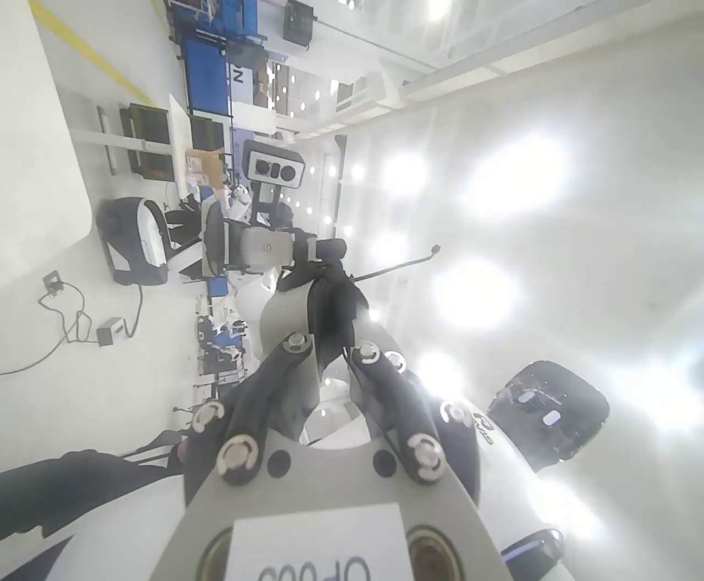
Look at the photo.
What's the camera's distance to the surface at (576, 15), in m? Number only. 3.019
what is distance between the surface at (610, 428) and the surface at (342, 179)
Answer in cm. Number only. 658.5
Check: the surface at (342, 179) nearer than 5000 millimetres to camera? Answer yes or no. no
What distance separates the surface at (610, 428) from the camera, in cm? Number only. 318.5
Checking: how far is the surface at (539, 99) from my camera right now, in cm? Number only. 353.3
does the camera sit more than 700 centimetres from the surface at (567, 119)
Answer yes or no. no
